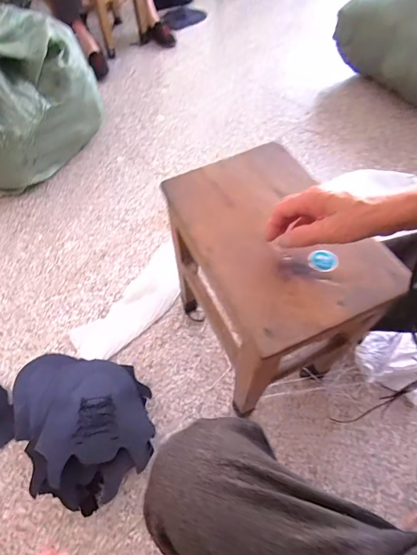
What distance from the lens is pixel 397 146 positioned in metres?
1.186

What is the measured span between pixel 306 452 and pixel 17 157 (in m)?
1.075

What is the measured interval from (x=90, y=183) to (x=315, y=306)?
37.54 inches

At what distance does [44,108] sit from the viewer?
0.980 metres

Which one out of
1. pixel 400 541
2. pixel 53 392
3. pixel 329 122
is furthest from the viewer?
pixel 329 122

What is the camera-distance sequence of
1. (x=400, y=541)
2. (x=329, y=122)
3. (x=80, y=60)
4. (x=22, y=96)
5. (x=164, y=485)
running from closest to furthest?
(x=164, y=485) → (x=400, y=541) → (x=22, y=96) → (x=80, y=60) → (x=329, y=122)

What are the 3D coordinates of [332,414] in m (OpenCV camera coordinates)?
(0.259, 0.288, 0.781)

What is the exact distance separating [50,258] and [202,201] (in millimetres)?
636

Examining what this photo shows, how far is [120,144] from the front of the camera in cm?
127.9

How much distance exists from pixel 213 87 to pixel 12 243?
1000 mm

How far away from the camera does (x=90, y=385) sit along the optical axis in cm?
70.4

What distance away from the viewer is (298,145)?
122.7 cm

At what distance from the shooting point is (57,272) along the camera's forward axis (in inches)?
38.08

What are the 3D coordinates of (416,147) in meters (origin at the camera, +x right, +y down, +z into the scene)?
(0.658, -0.419, 1.176)

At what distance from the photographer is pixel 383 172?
108.0cm

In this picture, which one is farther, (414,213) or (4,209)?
(4,209)

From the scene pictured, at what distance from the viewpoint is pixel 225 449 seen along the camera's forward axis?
34.3 cm

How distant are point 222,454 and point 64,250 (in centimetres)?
84.1

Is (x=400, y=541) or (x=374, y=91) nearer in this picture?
(x=400, y=541)

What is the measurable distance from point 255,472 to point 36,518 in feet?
1.900

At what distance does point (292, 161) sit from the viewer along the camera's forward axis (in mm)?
603

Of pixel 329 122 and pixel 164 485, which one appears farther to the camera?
pixel 329 122

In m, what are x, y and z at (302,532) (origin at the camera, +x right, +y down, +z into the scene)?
(0.079, 0.218, 0.318)
